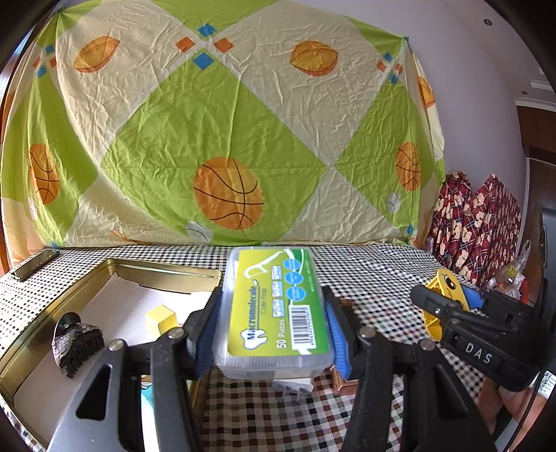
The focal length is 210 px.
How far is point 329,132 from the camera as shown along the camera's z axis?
457mm

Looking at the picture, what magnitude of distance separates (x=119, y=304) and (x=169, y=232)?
0.820 ft

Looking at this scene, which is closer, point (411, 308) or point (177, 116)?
point (411, 308)

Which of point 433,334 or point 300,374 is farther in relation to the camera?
point 433,334

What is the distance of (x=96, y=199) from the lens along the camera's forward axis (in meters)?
0.366

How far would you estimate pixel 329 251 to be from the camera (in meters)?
0.521

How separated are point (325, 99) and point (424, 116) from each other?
445 millimetres

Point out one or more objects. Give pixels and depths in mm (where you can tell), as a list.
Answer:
- gold tin tray (167, 269): 279 mm
- clear dental-floss box (275, 313)
- dark flat bar (35, 264)
- yellow cube (161, 318): 192 mm

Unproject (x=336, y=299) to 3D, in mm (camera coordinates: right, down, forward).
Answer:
(33, 32, 102)

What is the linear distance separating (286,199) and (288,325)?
1.353 feet

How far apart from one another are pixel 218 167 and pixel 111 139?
10.21 inches

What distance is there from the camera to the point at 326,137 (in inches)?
18.08

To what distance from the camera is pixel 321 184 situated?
49.2cm

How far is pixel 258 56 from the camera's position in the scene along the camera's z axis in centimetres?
35.3

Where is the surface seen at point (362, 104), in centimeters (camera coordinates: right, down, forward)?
(24.7, -36.3, 45.5)

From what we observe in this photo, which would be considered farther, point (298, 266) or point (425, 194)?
point (425, 194)

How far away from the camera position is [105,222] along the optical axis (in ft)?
1.275

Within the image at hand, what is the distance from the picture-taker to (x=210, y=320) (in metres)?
0.089
